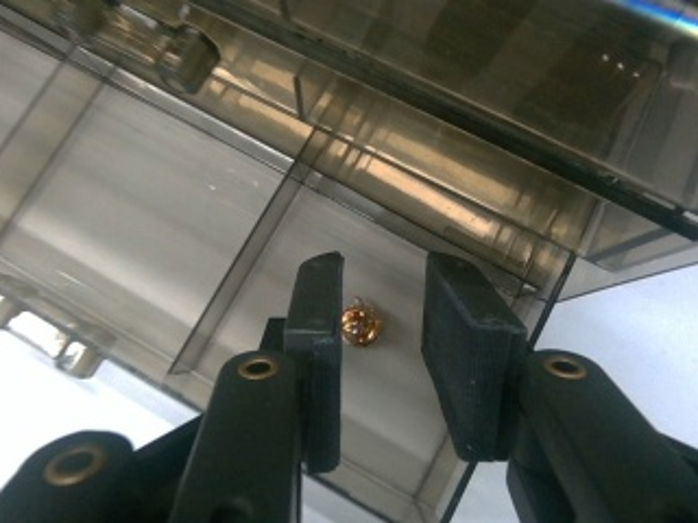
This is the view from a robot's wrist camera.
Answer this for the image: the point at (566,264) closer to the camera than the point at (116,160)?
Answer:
yes
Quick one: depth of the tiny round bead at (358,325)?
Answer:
0.131 m
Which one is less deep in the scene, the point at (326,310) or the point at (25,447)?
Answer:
the point at (326,310)
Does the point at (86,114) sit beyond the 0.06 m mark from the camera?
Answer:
yes
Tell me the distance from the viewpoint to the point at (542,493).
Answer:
0.064 m
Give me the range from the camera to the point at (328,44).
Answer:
0.080 m
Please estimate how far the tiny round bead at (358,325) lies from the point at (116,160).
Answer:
0.090 m
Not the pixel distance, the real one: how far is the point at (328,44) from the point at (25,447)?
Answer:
0.135 m
